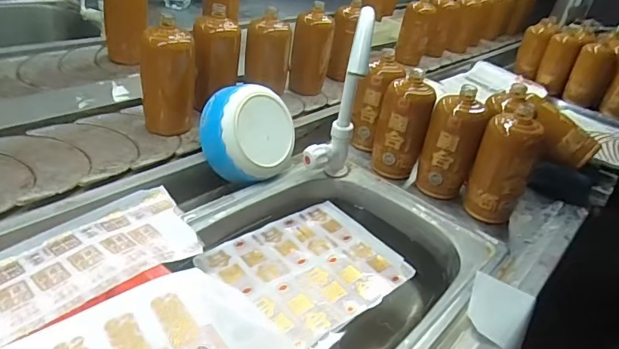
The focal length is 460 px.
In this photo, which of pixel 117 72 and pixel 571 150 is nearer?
pixel 571 150

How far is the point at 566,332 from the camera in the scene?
1400 millimetres

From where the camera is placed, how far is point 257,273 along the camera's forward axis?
63.0cm

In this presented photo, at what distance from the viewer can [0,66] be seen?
88.1 centimetres

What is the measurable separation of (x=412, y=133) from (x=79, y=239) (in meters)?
0.526

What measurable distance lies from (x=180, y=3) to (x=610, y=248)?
2062mm

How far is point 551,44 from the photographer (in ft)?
4.376

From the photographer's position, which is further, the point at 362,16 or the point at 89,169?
the point at 89,169

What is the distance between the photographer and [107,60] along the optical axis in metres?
1.006

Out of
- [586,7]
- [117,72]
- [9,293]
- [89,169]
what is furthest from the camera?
[586,7]

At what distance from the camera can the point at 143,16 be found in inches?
38.09

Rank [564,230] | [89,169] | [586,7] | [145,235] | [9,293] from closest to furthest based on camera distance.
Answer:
[9,293] → [145,235] → [89,169] → [564,230] → [586,7]

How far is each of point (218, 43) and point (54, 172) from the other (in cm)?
34.7

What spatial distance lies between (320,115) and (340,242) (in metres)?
0.315

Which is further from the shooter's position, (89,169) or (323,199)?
(323,199)

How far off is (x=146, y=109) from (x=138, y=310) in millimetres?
381

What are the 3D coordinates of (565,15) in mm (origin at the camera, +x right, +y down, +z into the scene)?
(970, -602, 1742)

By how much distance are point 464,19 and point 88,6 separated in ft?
3.636

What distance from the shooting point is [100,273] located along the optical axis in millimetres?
515

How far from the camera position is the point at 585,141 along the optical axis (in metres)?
0.825

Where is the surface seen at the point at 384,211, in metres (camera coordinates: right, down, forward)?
(0.125, 0.061, 0.768)

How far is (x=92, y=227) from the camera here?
579 mm

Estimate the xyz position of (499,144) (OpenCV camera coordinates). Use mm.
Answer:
(284, -45, 689)
